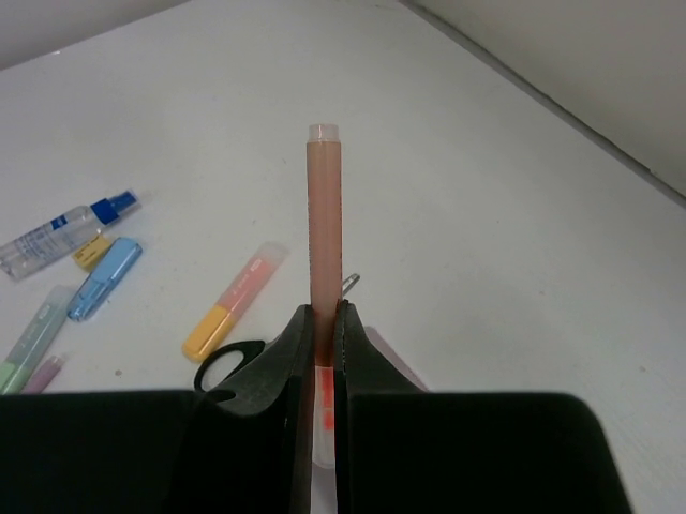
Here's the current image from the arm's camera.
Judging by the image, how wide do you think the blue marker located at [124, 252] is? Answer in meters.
0.024m

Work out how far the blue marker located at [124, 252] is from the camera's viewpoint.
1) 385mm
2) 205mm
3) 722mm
1

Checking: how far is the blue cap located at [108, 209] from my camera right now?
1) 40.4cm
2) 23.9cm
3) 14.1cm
1

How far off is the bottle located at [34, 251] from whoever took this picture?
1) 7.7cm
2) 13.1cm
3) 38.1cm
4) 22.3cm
3

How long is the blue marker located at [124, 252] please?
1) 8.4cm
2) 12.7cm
1

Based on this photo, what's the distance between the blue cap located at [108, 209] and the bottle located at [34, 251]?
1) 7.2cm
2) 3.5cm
1

